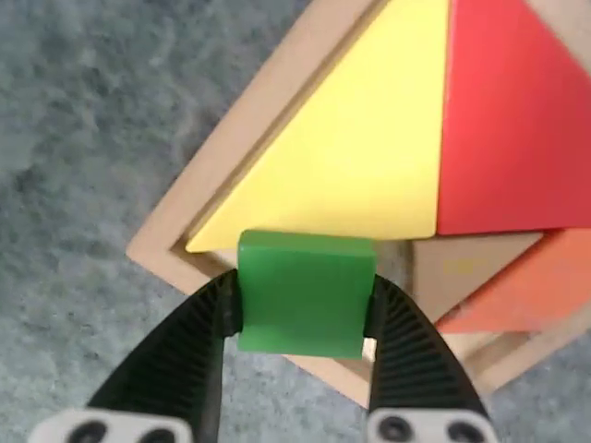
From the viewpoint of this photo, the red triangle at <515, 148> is 10.1 cm away.
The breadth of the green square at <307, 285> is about 3.4 cm.
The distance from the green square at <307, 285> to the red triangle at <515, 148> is 6.2 cm.
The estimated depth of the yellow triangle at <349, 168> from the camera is 10.5 cm.
